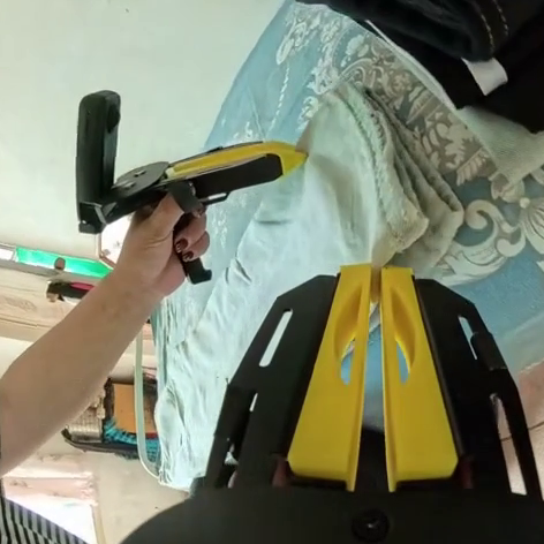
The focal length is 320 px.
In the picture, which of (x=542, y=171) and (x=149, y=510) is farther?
(x=149, y=510)

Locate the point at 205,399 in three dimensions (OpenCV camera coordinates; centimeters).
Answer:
(-13.6, 23.8, 60.2)

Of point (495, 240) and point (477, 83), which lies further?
point (495, 240)

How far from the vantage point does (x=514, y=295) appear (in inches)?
6.88

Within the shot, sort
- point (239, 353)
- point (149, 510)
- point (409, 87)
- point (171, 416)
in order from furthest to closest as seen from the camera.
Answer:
point (149, 510), point (171, 416), point (239, 353), point (409, 87)

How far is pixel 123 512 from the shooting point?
2546 mm

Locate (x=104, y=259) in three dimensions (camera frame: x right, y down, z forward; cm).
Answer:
(-81.4, -5.7, 150.5)

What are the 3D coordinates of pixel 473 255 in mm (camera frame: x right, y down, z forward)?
(127, -11, 179)

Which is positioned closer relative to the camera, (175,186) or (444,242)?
(444,242)

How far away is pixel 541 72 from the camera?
0.096m

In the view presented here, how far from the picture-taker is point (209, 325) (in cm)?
62.2

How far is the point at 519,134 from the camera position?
0.387 feet

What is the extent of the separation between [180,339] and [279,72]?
784 millimetres

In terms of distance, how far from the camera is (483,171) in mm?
169

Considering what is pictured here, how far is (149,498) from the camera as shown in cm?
274.7

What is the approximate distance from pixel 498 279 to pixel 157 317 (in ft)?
4.968

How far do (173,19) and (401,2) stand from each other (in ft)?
3.253

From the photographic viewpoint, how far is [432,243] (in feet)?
0.616

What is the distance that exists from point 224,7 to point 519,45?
1.003 metres

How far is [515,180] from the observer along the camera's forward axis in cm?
13.1

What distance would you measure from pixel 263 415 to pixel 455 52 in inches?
6.27

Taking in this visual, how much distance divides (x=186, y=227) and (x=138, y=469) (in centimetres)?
350.2

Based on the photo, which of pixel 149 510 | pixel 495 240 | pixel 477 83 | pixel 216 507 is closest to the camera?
pixel 216 507
